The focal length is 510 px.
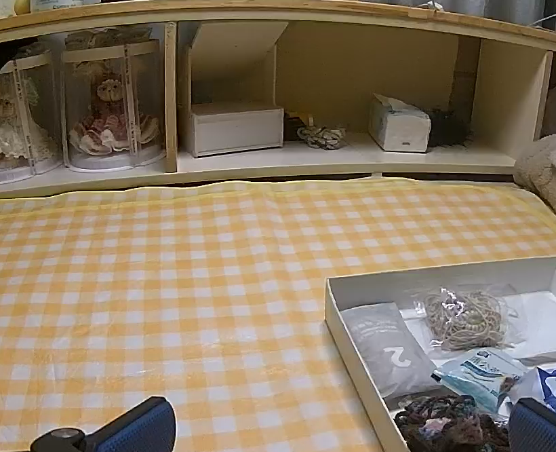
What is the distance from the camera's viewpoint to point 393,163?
901mm

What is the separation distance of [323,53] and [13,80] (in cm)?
61.3

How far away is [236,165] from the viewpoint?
2.826ft

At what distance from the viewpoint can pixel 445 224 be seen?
74.0cm

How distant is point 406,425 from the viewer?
35.1 centimetres

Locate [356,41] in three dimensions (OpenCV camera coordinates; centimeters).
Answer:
(15.8, -39.7, 102.3)

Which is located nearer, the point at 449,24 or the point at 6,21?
the point at 6,21

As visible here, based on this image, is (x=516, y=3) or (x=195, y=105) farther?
(x=516, y=3)

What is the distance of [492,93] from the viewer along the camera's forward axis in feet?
3.424

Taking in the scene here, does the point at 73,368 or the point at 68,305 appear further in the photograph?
the point at 68,305

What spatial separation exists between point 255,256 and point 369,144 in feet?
1.519

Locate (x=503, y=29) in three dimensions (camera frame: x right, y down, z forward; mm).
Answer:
(393, -367, 804)

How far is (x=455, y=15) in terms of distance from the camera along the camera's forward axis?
30.96 inches

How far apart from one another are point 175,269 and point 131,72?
38.2 cm

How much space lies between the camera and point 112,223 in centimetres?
70.6

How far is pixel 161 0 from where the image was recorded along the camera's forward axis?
2.291ft

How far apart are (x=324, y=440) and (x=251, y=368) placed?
0.113 meters

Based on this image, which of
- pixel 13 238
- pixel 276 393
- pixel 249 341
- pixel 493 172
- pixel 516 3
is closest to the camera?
pixel 276 393

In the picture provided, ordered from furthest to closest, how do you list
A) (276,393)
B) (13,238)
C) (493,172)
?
(493,172), (13,238), (276,393)

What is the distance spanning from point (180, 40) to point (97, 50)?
0.147 metres

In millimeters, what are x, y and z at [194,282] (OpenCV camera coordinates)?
(-99, 65, 590)

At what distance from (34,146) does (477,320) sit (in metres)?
0.772

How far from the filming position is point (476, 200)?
0.817 meters
